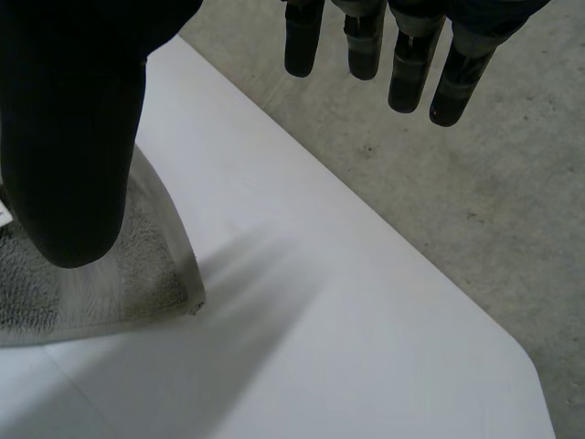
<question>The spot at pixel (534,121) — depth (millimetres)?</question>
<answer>521</answer>
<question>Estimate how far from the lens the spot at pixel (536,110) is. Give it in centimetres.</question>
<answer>51.7</answer>
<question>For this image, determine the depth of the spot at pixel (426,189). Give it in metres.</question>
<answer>0.613</answer>
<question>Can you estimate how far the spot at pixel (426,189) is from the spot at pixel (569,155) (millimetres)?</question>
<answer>201</answer>
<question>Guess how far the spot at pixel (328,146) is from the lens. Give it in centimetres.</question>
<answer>66.4</answer>
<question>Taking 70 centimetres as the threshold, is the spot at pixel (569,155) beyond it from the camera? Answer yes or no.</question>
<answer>no</answer>
